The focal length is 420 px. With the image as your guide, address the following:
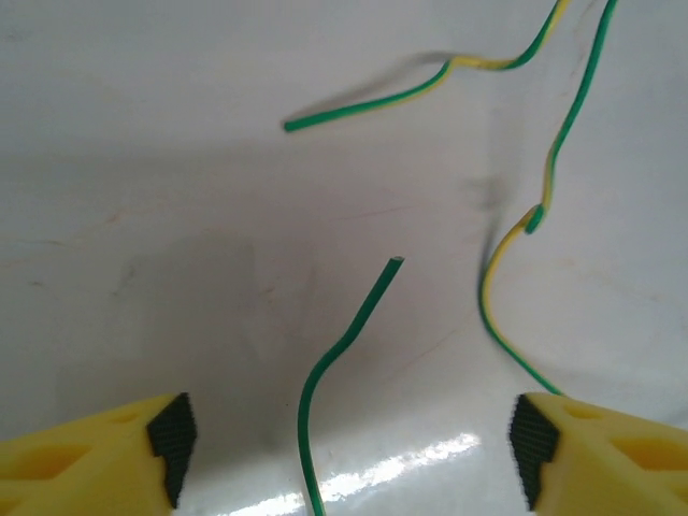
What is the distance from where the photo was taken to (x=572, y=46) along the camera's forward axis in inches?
6.02

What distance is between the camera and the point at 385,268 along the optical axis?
12.5 centimetres

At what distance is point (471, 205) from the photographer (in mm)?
136

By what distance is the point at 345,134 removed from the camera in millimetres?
123

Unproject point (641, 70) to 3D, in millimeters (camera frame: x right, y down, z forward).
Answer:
(116, -73, 164)

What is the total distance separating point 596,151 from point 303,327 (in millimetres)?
125

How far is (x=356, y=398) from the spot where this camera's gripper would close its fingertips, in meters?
0.027

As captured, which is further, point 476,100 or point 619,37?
point 619,37

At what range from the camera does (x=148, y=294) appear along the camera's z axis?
4.09 inches

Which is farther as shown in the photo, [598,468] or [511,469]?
[511,469]

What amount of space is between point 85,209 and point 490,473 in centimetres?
13.9

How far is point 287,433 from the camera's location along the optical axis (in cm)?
11.3

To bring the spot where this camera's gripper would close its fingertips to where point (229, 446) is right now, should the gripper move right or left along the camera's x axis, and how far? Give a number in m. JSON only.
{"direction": "left", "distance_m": 0.031}

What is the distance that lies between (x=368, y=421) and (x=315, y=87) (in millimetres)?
97

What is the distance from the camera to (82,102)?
101 mm

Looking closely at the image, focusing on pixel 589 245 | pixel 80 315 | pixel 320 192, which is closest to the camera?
pixel 80 315

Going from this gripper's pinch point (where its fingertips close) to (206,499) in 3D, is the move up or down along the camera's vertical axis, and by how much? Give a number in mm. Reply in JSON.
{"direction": "down", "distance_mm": 26}

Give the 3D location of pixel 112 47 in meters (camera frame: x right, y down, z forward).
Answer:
(-0.057, -0.052, 0.103)

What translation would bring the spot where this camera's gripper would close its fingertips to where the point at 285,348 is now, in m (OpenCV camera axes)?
(-0.018, -0.010, 0.021)

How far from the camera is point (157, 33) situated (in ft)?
0.351

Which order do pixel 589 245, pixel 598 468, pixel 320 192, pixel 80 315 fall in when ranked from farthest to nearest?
pixel 589 245 → pixel 320 192 → pixel 80 315 → pixel 598 468

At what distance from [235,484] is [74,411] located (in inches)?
1.69

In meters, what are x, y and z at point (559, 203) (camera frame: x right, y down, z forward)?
(0.075, -0.019, 0.148)

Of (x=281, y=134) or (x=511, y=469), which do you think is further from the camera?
(x=511, y=469)

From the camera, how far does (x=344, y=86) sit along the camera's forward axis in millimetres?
123

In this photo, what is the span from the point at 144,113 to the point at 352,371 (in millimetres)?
87

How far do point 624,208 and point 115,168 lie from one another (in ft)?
0.560
